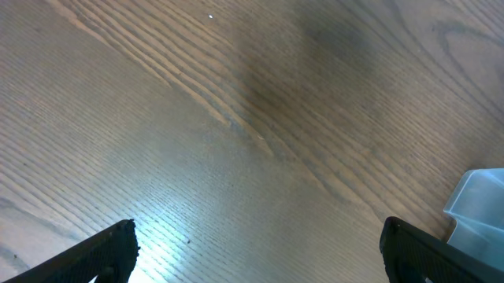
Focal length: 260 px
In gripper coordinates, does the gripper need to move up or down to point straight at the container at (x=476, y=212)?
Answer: The gripper should go down.
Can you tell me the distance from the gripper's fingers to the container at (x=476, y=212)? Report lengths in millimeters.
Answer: 341 millimetres in a straight line.
